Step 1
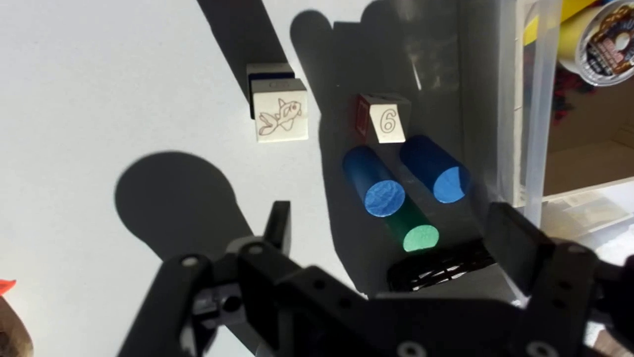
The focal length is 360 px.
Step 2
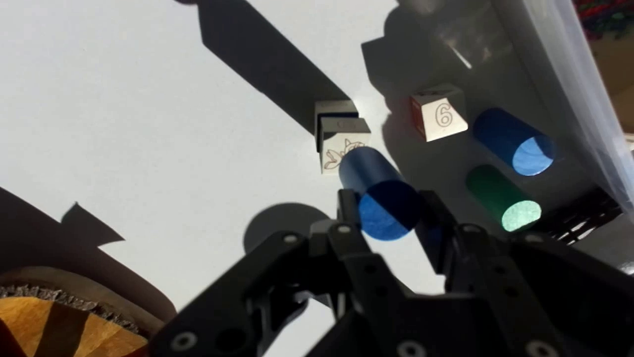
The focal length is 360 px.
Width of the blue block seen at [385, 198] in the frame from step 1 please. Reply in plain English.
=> The real-world width of the blue block seen at [385, 198] in the frame from step 1 is close to 1.1 inches.
